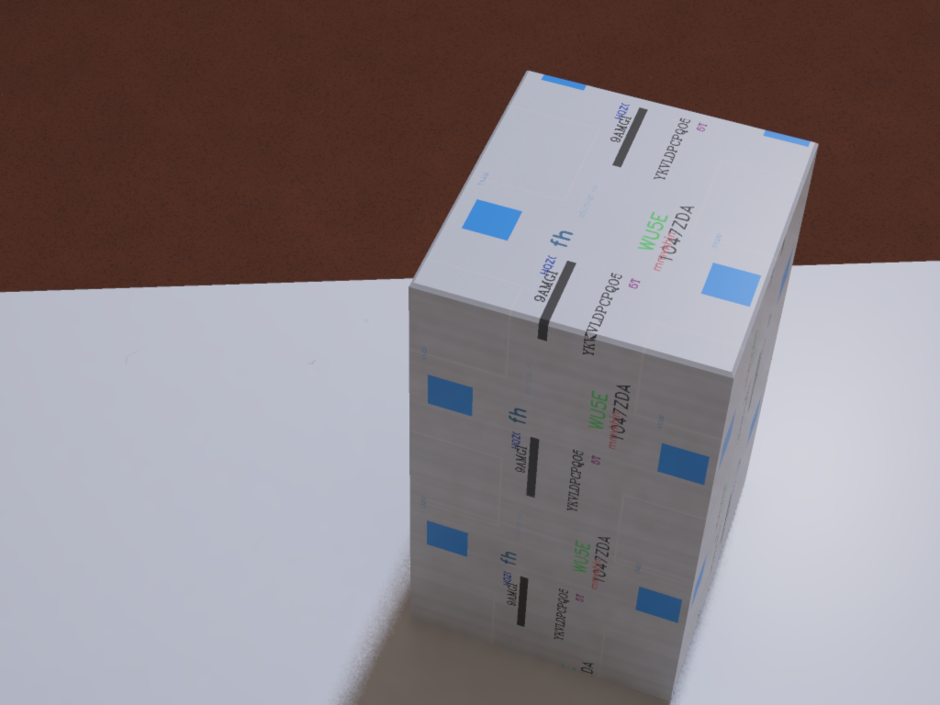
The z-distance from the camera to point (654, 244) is 37.8 cm.
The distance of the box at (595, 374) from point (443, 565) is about 8.8 cm.
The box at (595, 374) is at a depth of 36.8 cm.
